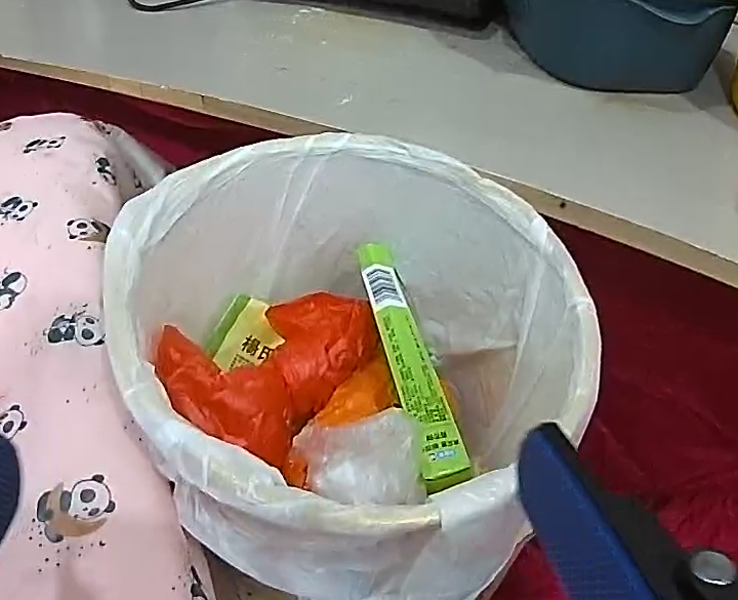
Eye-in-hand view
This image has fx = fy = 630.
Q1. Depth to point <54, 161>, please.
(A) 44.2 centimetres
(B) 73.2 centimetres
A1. (A)

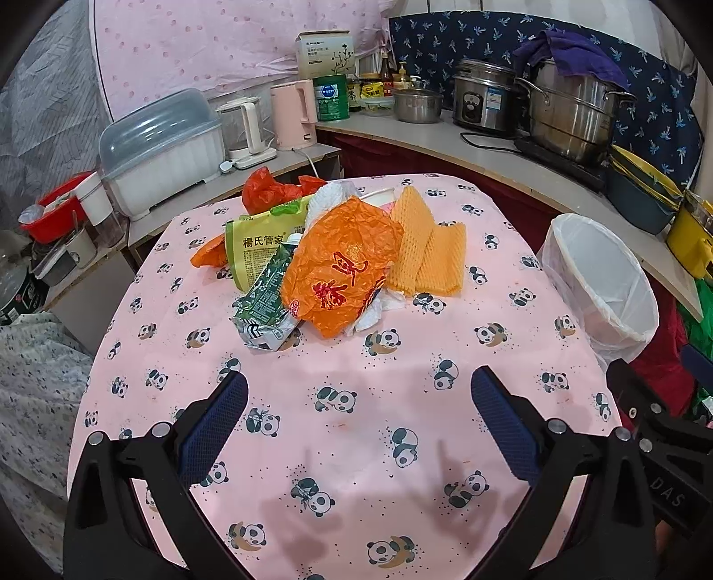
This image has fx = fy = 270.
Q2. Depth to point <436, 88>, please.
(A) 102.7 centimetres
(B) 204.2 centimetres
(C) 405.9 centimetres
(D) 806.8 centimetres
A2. (A)

